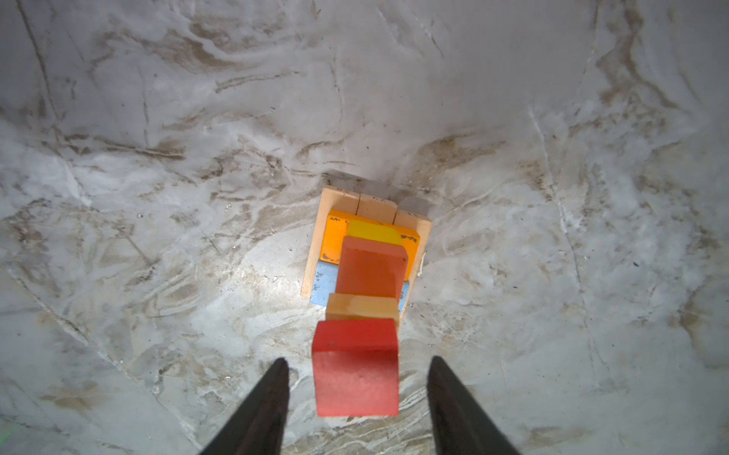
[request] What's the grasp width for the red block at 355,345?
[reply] 2.9 cm.
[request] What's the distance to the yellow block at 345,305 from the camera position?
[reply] 10.7 cm.
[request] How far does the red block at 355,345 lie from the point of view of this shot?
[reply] 8.9 cm.
